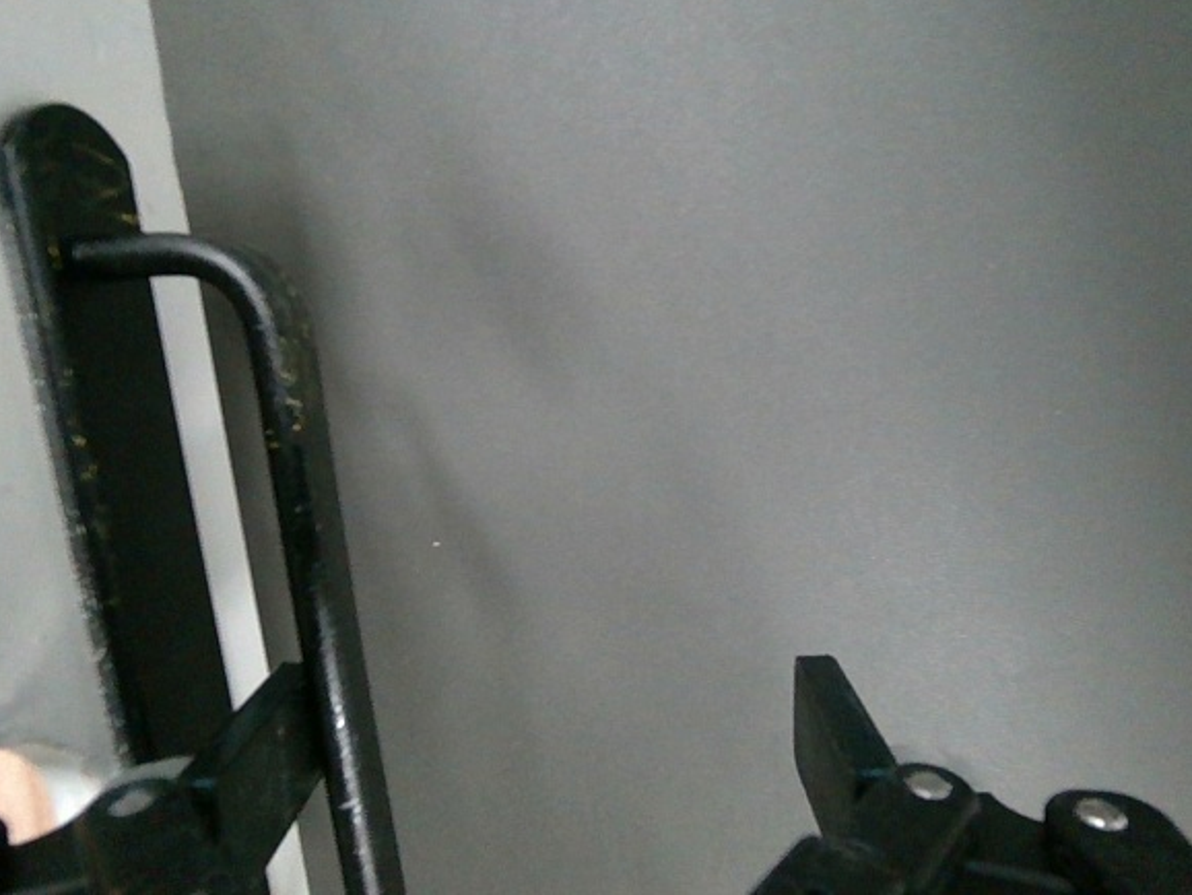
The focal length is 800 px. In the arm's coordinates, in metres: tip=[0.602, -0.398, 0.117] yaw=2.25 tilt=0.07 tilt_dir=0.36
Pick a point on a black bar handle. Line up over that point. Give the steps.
Black bar handle: pixel (289, 442)
Spot straight below the gripper: (594, 527)
Offset right in the picture ≈ -0.041 m
Offset up in the picture ≈ 0.062 m
Picture right, in the arm's axes = (cos(yaw), sin(yaw)) = (cos(2.25), sin(2.25)) = (-0.628, 0.778)
Picture up, in the arm's axes = (-sin(yaw), cos(yaw)) = (-0.778, -0.628)
Move = offset right × picture right + offset up × picture up = -0.041 × (-0.628, 0.778) + 0.062 × (-0.778, -0.628) = (-0.022, -0.071) m
Goal = tip + move = (0.602, -0.398) + (-0.022, -0.071) = (0.580, -0.469) m
Distance to move = √((-0.022)² + (-0.071)²) = 0.074 m
Lined up already (within 0.02 m)? 0.074 ≥ 0.02, so no
